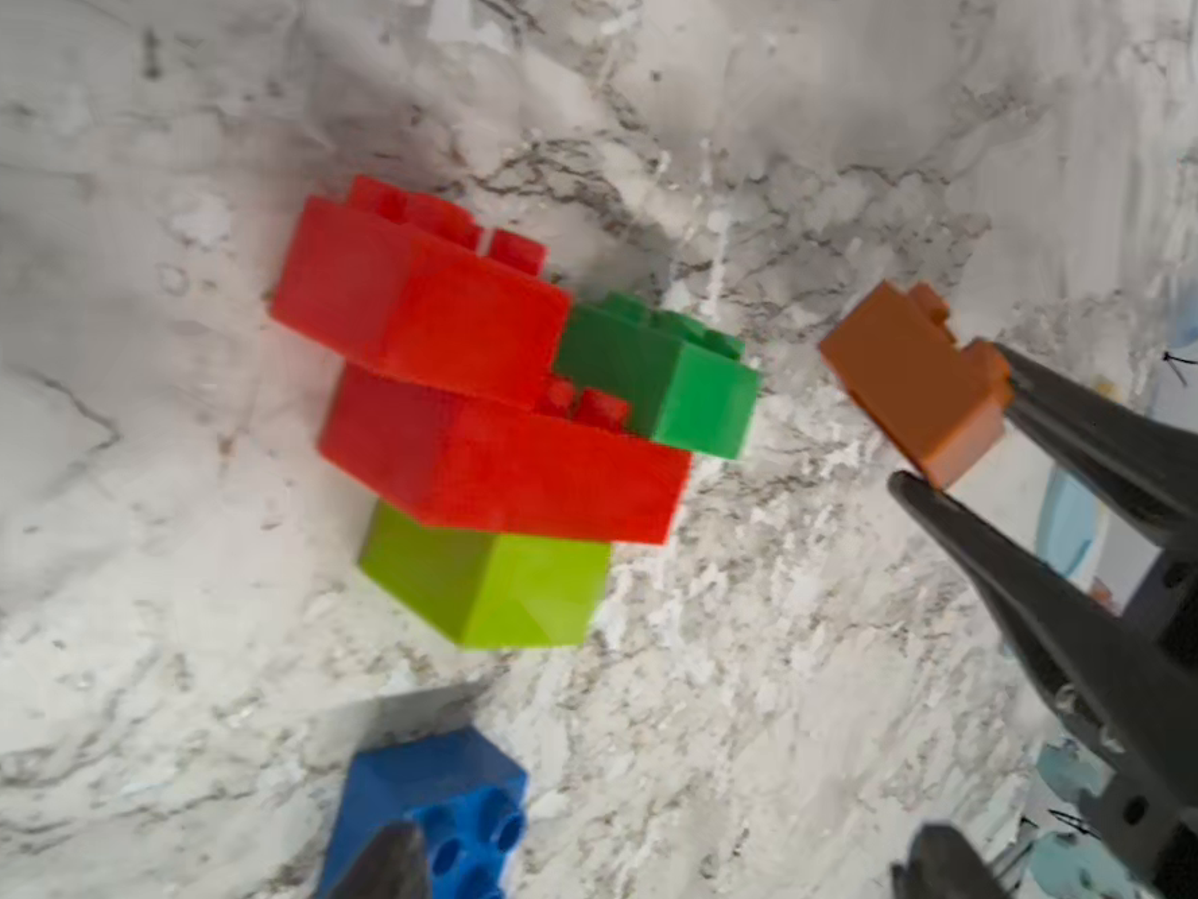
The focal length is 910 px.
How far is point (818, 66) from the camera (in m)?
0.24
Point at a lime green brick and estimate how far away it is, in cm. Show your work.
Position in the image: (508, 591)
Edges: (358, 562), (596, 606)
Span in pixels = √((596 - 358)² + (606 - 562)²) = 242 px
True span ≈ 4.4 cm
Depth = focal length · true span / span in pixels = 910 · 4.4 / 242 = 16.5 cm
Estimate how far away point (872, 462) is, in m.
0.33
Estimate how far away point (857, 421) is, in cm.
31.2
